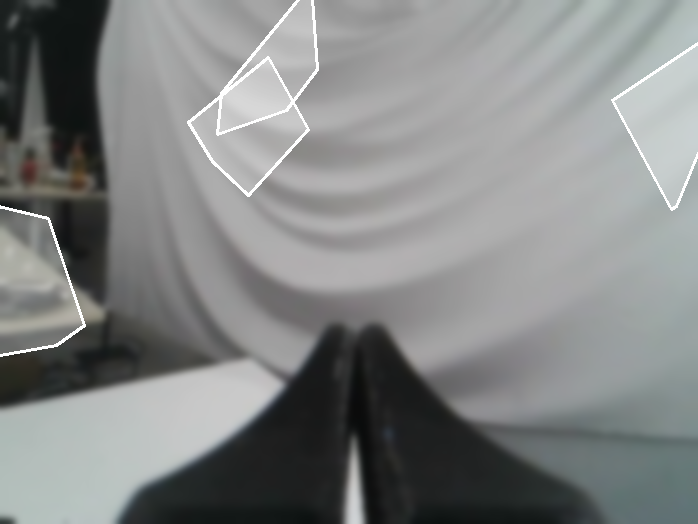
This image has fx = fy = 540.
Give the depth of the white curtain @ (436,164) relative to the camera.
128 cm.
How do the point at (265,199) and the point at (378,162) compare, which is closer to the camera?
The point at (378,162).
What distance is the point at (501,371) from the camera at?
118 cm.
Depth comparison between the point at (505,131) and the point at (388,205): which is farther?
The point at (388,205).
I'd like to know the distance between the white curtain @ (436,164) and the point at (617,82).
41 cm.
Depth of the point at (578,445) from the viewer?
108 cm.
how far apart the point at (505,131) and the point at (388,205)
35 cm.
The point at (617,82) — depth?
102 cm.
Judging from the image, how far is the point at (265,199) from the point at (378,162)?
45 cm.
